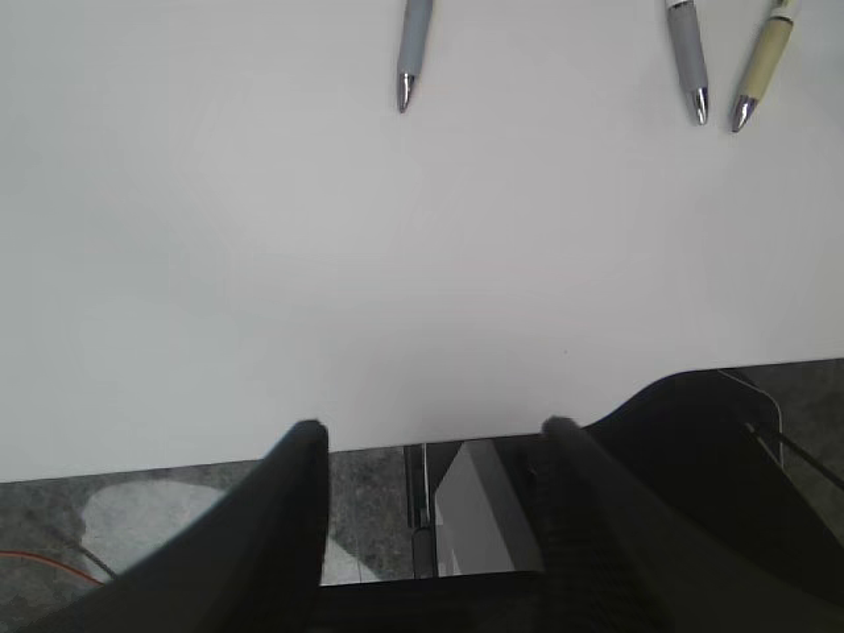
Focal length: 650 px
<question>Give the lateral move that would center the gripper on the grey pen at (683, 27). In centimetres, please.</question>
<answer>Right 11.7 cm</answer>
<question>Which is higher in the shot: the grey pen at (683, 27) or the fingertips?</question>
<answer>The grey pen at (683, 27)</answer>
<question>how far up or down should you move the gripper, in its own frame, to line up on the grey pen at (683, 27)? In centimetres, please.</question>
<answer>Up 8.0 cm</answer>
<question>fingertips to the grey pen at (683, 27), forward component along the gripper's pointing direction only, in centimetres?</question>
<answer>22.7 cm</answer>
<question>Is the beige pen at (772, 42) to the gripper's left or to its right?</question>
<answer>Right</answer>
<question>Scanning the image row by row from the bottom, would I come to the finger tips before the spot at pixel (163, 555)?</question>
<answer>No</answer>
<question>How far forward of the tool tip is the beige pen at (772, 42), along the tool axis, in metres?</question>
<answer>0.227 m</answer>
